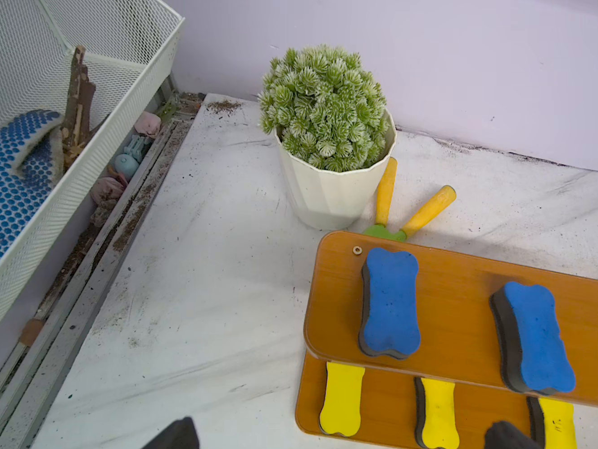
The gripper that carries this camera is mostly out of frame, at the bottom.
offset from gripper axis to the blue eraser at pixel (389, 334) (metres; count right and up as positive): (0.03, -0.04)
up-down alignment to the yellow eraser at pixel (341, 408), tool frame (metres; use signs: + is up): -0.16
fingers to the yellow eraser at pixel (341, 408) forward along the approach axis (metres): 0.14
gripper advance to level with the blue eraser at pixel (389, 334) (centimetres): 9
